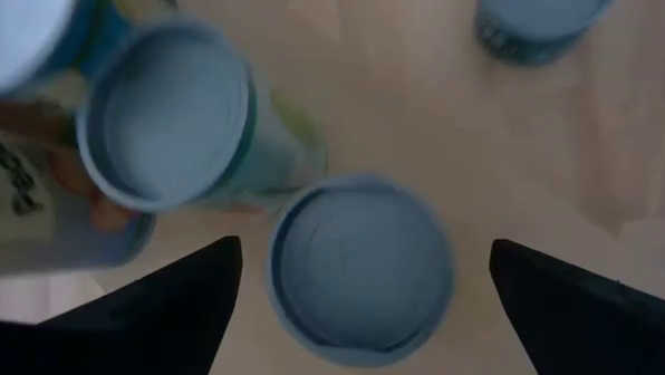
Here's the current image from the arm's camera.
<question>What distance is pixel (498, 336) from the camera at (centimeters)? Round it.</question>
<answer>Pixel (498, 336) is at a depth of 16 centimetres.</answer>
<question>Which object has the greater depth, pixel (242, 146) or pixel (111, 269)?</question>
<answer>Of pixel (242, 146) and pixel (111, 269), the more remote from the camera is pixel (111, 269).</answer>
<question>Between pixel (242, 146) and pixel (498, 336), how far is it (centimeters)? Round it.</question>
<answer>The segment joining pixel (498, 336) and pixel (242, 146) has a length of 14 centimetres.</answer>
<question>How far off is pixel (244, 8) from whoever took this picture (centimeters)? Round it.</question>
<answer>The range from the camera to pixel (244, 8) is 21 centimetres.</answer>
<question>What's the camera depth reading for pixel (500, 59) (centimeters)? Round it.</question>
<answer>The distance between the lens and pixel (500, 59) is 21 centimetres.</answer>
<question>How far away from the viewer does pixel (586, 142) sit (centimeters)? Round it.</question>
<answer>From where the picture was taken, pixel (586, 142) is about 20 centimetres away.</answer>
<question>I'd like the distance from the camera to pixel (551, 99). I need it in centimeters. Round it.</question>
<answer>Along the camera's viewing axis, pixel (551, 99) is 20 centimetres out.</answer>
